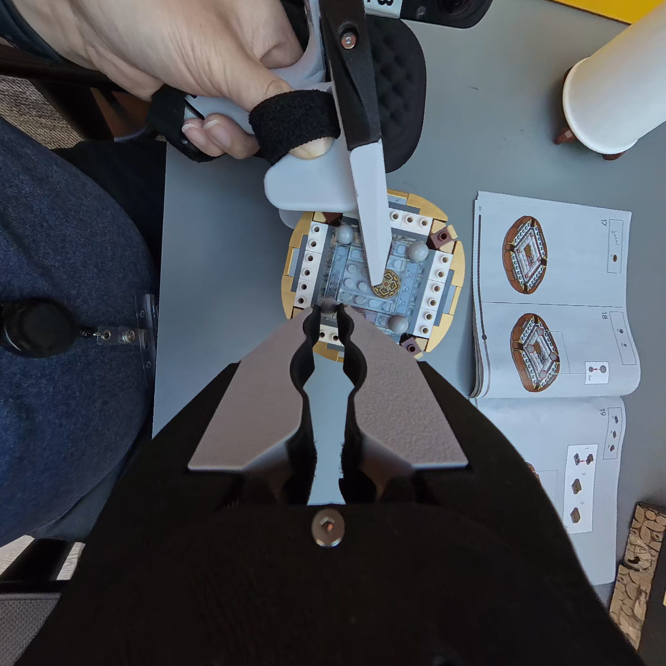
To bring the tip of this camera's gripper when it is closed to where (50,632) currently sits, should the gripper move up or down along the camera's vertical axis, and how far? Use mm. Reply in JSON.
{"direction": "down", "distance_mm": 58}

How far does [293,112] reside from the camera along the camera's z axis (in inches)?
4.83

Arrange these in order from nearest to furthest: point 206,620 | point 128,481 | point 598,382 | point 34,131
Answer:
point 206,620 → point 128,481 → point 598,382 → point 34,131

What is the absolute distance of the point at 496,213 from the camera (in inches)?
10.35

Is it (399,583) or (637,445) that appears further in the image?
(637,445)

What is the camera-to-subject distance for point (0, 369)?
0.14m

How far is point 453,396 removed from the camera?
0.08 m

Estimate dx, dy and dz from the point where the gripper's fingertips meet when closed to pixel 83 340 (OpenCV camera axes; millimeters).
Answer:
(-156, 18, 23)

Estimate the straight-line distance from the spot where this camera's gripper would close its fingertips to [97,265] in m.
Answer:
0.16

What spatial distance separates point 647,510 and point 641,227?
293 mm

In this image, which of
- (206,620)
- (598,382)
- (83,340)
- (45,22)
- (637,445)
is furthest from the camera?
(637,445)

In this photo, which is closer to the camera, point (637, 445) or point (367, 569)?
point (367, 569)

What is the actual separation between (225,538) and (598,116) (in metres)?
0.38

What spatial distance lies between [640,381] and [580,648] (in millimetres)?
390

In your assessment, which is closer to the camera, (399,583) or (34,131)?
(399,583)

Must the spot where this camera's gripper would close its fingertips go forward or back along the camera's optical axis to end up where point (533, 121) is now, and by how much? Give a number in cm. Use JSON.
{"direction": "forward", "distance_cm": 11.5}

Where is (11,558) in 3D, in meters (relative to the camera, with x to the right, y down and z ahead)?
(-0.841, 0.589, 0.731)

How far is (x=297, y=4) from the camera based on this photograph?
15.0 cm

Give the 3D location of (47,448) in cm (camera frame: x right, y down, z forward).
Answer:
(-17.5, 7.1, 17.1)

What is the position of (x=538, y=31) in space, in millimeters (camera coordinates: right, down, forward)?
(197, -289, 268)

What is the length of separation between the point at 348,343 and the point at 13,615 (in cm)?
41.0

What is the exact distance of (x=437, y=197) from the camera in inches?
9.96

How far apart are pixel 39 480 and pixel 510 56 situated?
0.51 m

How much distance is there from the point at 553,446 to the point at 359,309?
26.8 cm

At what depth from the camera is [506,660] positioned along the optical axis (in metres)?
0.04

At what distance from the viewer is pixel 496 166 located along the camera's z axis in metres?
0.26

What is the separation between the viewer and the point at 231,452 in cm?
6.7
